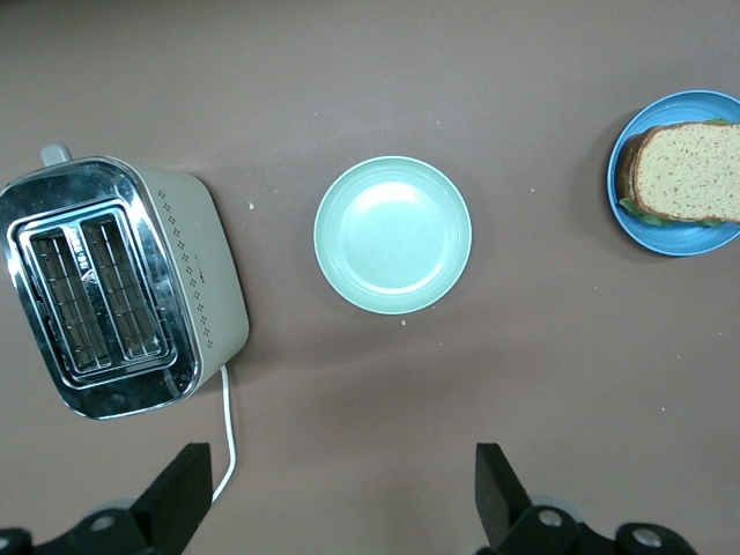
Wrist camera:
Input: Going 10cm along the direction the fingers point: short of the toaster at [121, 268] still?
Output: Yes.
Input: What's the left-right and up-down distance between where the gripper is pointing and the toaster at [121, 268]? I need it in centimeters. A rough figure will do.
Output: left: 24, then up: 5
